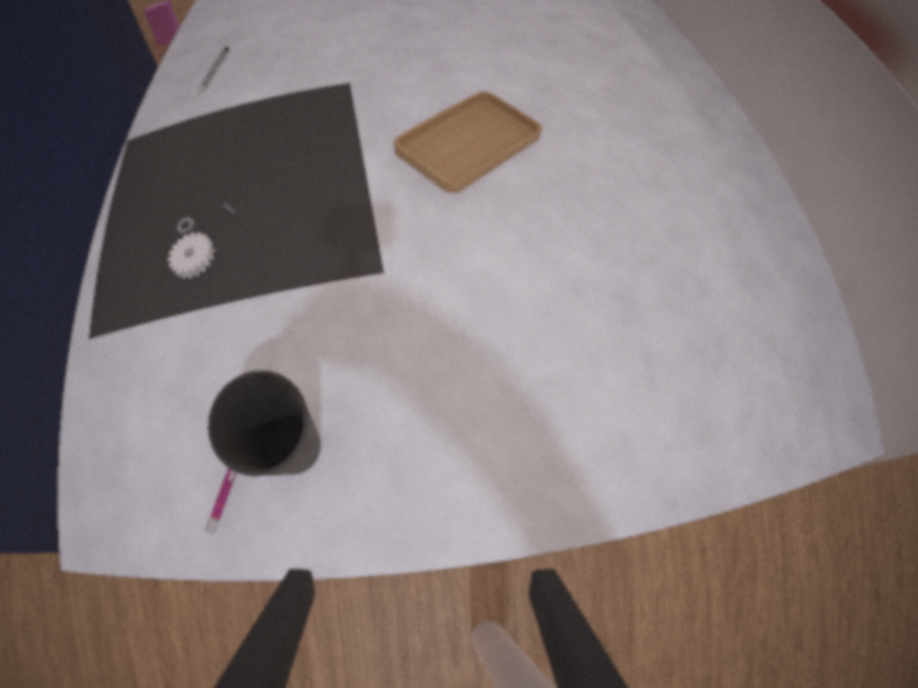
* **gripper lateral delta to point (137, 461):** left by 27.7 centimetres
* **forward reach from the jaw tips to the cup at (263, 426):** 24.6 centimetres
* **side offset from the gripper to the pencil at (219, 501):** left by 17.7 centimetres
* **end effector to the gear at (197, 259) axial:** 33.8 centimetres
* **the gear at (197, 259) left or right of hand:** left
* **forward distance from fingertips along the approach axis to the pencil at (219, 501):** 22.4 centimetres
